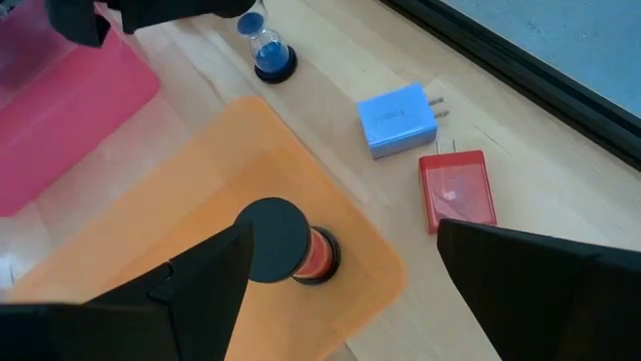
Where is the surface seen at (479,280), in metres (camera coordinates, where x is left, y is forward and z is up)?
(-0.043, 0.085, -0.026)

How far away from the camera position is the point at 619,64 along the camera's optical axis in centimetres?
25.2

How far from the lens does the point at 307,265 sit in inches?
8.13

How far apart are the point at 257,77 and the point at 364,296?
0.24m

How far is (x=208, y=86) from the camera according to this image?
36.0 centimetres

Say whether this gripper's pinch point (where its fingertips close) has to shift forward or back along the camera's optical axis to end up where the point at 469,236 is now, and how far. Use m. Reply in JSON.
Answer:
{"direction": "back", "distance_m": 0.020}

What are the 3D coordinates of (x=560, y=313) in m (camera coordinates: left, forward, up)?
(-0.046, 0.061, -0.025)

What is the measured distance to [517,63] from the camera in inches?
10.45

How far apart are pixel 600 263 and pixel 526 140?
0.771 feet

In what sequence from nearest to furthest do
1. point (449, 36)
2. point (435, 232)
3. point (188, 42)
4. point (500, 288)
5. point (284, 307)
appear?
point (500, 288)
point (435, 232)
point (284, 307)
point (449, 36)
point (188, 42)

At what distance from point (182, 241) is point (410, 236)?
0.20 m

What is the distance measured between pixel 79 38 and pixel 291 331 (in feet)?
0.77

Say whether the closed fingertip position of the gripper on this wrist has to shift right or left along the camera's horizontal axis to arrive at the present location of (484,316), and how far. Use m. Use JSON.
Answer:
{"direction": "right", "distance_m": 0.033}

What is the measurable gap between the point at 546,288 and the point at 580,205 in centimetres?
22.2

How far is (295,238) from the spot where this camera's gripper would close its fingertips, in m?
0.07

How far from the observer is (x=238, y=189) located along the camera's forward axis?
12.10 inches

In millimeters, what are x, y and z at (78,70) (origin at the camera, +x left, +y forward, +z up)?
(311, 420, 142)

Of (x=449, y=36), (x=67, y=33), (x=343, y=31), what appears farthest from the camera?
(x=343, y=31)

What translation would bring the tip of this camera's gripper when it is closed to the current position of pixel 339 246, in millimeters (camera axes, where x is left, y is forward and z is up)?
(-7, 156, -35)

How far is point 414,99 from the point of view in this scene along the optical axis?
0.862 feet

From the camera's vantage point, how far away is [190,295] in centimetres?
6.6

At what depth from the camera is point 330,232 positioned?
10.72 inches

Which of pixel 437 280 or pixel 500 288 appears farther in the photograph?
pixel 437 280

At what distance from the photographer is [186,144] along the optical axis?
0.34 m

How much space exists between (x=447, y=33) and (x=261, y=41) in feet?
0.57

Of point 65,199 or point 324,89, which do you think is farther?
point 65,199
